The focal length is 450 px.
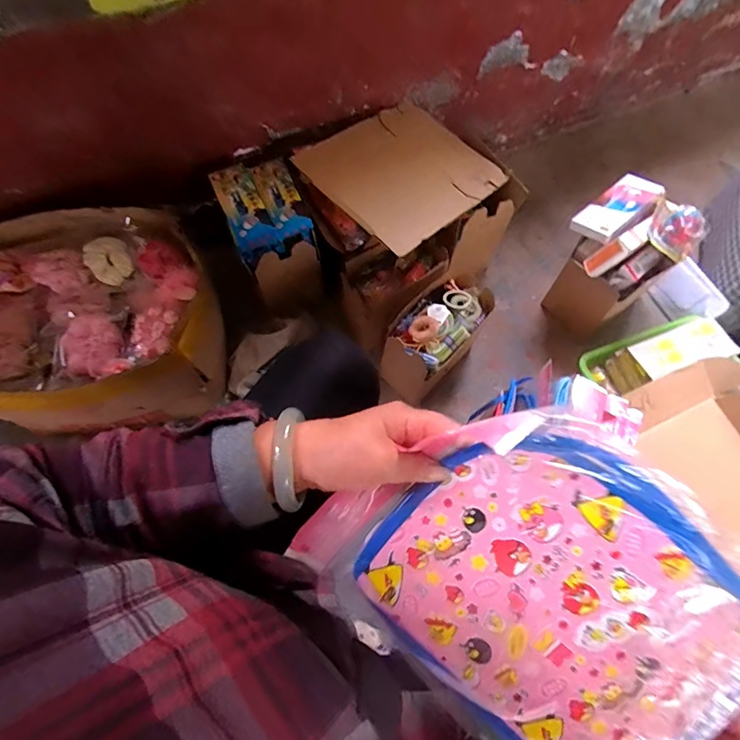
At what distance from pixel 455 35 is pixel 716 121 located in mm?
1071

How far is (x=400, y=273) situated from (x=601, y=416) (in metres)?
0.440

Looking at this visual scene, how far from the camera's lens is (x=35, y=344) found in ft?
2.371

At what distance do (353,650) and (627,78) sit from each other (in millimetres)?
1570

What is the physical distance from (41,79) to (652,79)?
1534mm

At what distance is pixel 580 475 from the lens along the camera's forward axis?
0.963 ft

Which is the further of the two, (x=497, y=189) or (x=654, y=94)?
(x=654, y=94)

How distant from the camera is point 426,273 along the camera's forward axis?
0.850m

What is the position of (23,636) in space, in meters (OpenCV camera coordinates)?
(-0.140, 0.107, 0.180)

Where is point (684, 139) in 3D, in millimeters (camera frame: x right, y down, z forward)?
(1006, -737, 1424)

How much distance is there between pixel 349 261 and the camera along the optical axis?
84.8 cm

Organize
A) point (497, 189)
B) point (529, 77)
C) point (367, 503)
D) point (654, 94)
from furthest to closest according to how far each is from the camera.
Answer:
point (654, 94)
point (529, 77)
point (497, 189)
point (367, 503)

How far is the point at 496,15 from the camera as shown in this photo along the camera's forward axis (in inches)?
35.31

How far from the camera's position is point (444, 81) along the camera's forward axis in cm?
96.8

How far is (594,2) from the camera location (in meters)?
0.975

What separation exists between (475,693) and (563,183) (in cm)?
130.4

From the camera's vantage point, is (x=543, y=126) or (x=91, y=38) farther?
(x=543, y=126)

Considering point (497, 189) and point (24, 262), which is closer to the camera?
point (24, 262)

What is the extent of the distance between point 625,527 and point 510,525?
0.234 ft

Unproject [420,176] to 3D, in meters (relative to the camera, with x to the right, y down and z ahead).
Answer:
(0.097, -0.368, 0.848)

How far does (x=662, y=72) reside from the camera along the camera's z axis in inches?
51.40

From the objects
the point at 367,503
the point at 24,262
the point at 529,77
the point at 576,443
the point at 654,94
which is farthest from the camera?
the point at 654,94

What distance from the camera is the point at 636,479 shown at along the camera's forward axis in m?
0.280
